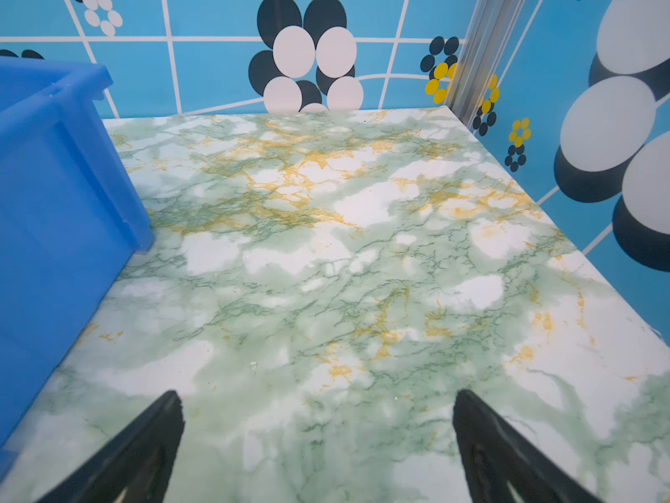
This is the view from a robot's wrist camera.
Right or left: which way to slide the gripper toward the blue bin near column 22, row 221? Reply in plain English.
To grasp the blue bin near column 22, row 221, the jaws have to slide left.
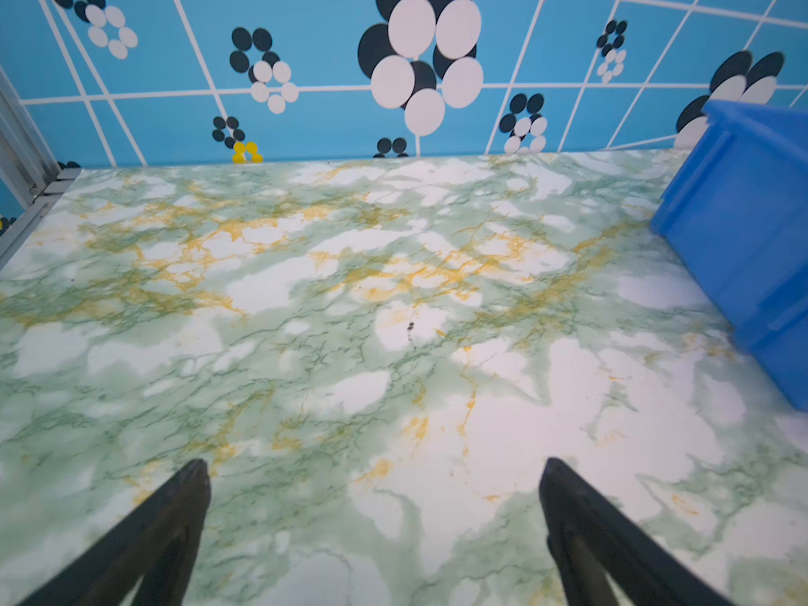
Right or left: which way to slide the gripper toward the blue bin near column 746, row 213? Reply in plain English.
To grasp the blue bin near column 746, row 213, the jaws have to slide right.
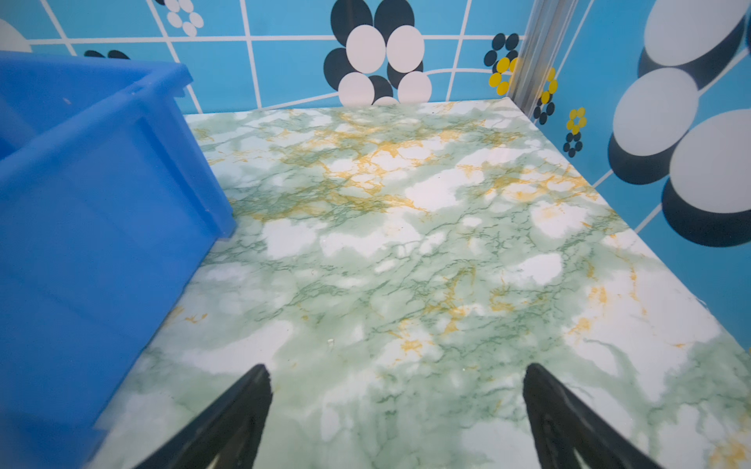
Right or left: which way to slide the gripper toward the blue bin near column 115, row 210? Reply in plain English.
To grasp the blue bin near column 115, row 210, the jaws have to slide left.
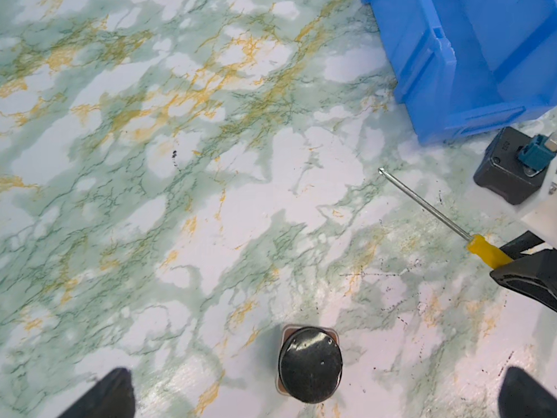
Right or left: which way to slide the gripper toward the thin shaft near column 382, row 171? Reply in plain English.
To grasp the thin shaft near column 382, row 171, the jaws have to slide right.
